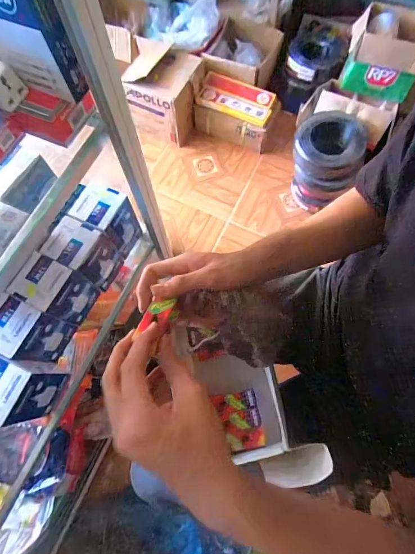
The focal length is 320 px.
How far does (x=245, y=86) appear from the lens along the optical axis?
126.7 centimetres

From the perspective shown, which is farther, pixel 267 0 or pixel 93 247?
pixel 267 0

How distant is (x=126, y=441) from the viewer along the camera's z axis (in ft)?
0.870

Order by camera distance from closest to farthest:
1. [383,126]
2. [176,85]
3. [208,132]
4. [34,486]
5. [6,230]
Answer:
[6,230]
[34,486]
[383,126]
[176,85]
[208,132]

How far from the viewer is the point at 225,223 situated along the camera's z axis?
4.253ft

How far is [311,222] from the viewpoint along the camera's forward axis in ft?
1.432

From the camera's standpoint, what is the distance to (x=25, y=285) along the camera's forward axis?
22.25 inches

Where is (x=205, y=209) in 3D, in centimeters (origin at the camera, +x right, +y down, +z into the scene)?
(-0.8, -28.5, 130.8)

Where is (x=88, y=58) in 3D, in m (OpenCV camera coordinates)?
(-0.117, -0.214, 0.301)

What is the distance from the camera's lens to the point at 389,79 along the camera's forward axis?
1.069 m

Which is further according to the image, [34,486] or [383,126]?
[383,126]

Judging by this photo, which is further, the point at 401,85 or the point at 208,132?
the point at 208,132

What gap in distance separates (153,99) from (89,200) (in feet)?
2.737

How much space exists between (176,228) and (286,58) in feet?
2.816

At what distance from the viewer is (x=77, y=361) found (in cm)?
87.0

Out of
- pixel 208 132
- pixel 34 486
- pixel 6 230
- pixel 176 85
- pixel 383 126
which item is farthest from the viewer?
pixel 208 132

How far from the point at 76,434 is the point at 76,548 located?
0.994ft

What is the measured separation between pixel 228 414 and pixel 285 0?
1.721m

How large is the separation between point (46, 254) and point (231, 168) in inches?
39.19

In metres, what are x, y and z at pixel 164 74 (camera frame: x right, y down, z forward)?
(-0.171, -0.814, 1.231)

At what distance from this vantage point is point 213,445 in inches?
11.07

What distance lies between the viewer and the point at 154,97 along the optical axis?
1217 mm

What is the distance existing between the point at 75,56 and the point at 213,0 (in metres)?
1.369
